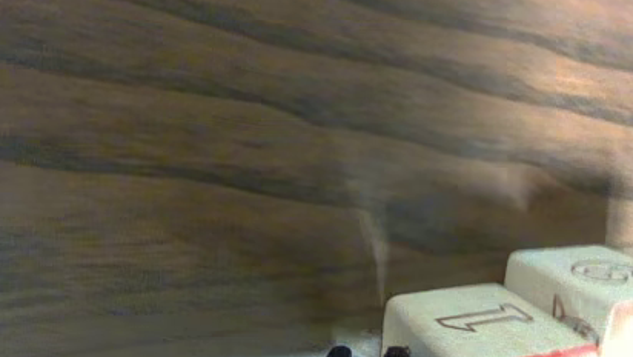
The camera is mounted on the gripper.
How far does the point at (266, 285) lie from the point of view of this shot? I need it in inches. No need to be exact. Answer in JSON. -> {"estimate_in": 4}
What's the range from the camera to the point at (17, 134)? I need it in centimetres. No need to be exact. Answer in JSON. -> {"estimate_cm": 8}
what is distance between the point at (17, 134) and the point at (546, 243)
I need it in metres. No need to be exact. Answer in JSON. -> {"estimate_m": 0.11}
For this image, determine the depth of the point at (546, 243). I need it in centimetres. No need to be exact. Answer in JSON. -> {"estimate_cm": 11}
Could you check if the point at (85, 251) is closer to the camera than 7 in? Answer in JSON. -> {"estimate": true}
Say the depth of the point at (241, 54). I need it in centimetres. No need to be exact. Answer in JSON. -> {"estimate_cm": 9}
